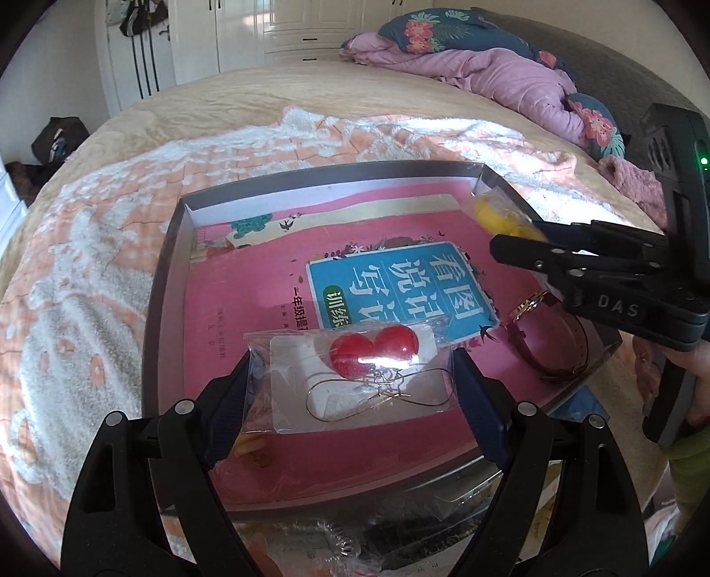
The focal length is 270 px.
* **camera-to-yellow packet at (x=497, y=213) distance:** 166 millimetres.
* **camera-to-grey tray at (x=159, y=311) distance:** 135 millimetres.
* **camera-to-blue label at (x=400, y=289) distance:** 185 millimetres.
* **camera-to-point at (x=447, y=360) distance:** 110 millimetres.
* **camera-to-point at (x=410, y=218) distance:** 238 millimetres.
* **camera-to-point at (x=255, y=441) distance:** 119 millimetres.
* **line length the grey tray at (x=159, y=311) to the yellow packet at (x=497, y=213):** 228 millimetres.
